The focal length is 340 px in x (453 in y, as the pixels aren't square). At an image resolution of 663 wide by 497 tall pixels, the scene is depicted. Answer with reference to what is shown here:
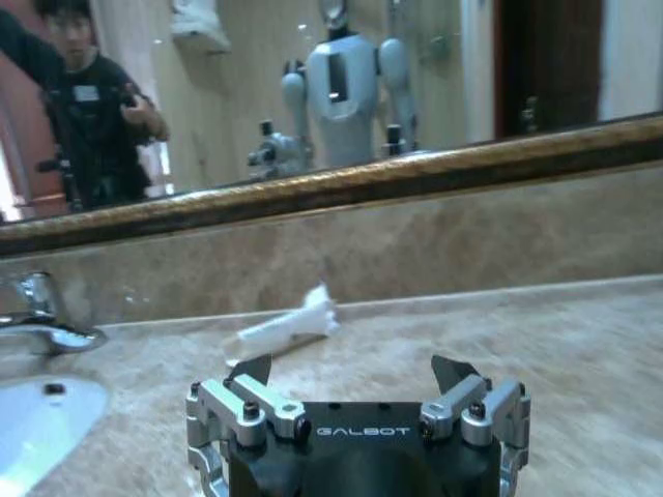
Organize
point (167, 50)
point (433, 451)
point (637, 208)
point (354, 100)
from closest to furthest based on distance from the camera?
point (433, 451)
point (637, 208)
point (354, 100)
point (167, 50)

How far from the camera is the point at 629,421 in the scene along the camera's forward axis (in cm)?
28.0

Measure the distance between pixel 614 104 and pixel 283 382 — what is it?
810mm

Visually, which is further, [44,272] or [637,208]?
[44,272]

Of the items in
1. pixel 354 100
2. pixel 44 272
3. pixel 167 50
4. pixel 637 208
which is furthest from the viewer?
pixel 167 50

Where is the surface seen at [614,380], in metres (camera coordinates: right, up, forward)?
(0.273, -0.091, 0.325)

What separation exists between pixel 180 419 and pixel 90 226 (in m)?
0.419

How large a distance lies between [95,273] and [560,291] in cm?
82.8

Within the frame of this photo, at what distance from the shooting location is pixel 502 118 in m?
1.478

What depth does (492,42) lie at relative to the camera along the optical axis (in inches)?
57.46

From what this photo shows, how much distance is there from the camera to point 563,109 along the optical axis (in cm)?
106.2

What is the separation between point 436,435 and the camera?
0.119 m

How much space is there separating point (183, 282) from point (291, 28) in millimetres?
1690

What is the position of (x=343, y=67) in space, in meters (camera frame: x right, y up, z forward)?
(0.035, 0.542, 1.289)

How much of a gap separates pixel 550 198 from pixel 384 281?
0.264 m

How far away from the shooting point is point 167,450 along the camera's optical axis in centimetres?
35.1

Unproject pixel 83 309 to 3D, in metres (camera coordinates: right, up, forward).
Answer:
(-0.513, -0.081, 0.683)

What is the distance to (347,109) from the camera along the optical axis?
1311mm

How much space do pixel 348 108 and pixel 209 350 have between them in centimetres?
98.4

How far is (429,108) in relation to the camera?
196.7 cm

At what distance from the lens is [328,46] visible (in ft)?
4.280

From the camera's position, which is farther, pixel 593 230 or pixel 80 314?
pixel 80 314

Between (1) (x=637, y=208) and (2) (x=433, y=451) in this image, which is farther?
(1) (x=637, y=208)
